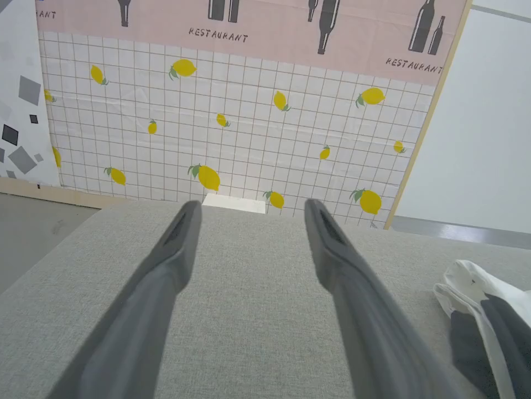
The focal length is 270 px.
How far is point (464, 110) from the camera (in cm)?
100.0
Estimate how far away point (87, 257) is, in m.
0.347
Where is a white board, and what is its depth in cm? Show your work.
Position in the image: (504, 172)
Opposite edges: (495, 228), (525, 22)
Span in pixels = sqrt((525 - 495)**2 + (228 - 22)**2) = 208 px
Real span ~ 82.9 cm
Depth = focal length * real span / span in pixels = 270 * 82.9 / 208 = 107.6 cm
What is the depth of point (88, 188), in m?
1.066
